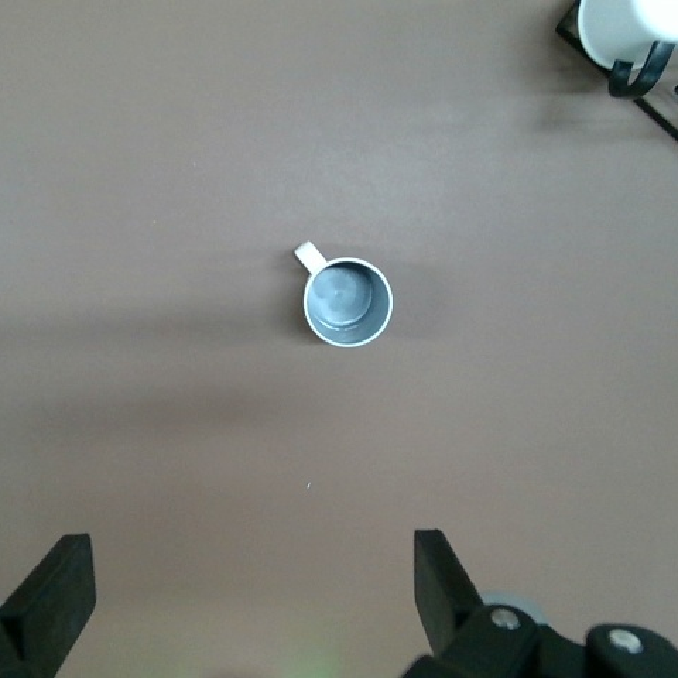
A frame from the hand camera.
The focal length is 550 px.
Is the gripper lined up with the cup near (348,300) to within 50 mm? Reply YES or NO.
NO
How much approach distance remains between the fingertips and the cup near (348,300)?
Approx. 17.2 in
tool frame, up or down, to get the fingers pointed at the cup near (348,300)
Up
